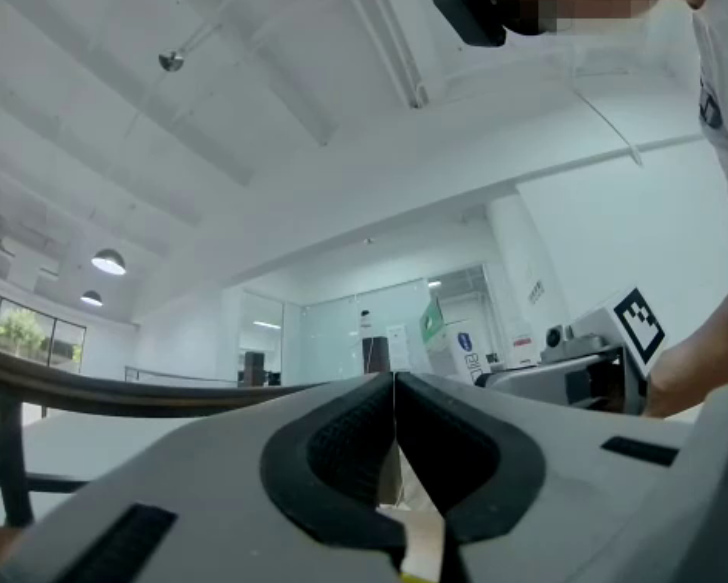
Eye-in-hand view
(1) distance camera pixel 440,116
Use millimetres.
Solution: 2114 millimetres, roughly.
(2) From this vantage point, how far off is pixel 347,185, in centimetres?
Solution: Its depth is about 248.2 centimetres.
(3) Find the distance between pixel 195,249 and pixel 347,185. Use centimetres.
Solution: That's roughly 366.2 centimetres.
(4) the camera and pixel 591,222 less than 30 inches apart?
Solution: No
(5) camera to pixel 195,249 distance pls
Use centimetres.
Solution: About 420.2 centimetres.
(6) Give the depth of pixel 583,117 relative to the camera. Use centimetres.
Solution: Around 131.2 centimetres.
